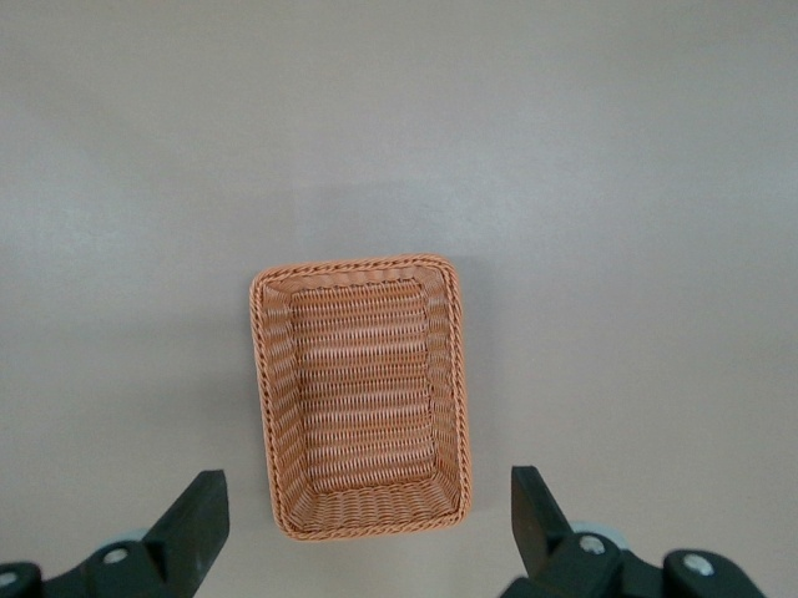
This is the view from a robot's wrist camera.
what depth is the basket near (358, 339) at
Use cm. 62.7 cm
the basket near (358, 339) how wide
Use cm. 24.2 cm
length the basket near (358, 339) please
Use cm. 34.2 cm
